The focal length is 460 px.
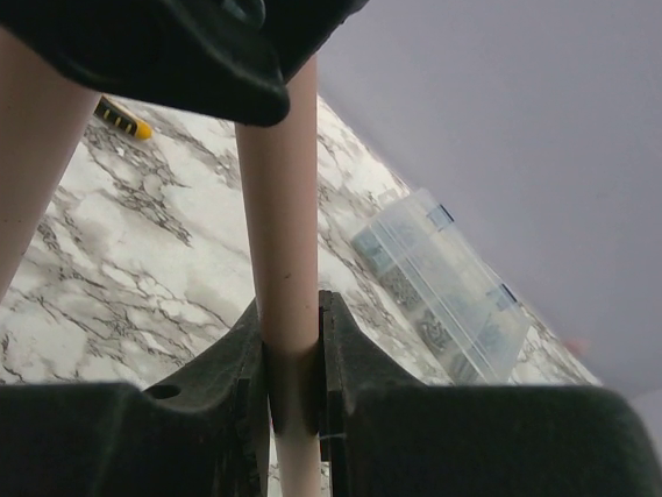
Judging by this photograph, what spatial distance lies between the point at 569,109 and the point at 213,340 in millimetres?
463

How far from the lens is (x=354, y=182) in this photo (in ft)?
1.76

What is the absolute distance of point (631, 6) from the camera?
45.2cm

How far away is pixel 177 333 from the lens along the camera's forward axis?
11.71 inches

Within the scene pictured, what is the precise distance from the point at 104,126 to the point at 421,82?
1.222 ft

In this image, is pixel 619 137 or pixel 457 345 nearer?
pixel 457 345

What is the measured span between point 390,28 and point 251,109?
1.777 feet

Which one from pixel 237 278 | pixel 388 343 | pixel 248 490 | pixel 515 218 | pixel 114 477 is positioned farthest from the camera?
pixel 515 218

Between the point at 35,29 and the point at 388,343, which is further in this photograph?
the point at 388,343

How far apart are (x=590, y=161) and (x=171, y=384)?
58.1cm

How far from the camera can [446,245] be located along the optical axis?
51.5 cm

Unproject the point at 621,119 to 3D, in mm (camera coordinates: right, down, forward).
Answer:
(322, -143, 505)

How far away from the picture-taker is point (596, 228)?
574 mm

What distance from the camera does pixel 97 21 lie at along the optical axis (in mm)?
52

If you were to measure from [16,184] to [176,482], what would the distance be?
0.07m

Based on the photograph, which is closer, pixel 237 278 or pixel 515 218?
pixel 237 278

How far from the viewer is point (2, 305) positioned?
24.1 centimetres

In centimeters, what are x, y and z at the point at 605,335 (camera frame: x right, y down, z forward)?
(38.7, 12.3, 64.6)

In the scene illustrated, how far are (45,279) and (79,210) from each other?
5.8 centimetres

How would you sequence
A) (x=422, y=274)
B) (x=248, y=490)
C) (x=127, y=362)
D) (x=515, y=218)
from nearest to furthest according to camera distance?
(x=248, y=490)
(x=127, y=362)
(x=422, y=274)
(x=515, y=218)

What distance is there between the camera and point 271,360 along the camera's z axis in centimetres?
10.4

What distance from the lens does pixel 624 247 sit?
22.61 inches

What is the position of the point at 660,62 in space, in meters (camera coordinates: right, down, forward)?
(0.337, -0.191, 0.467)
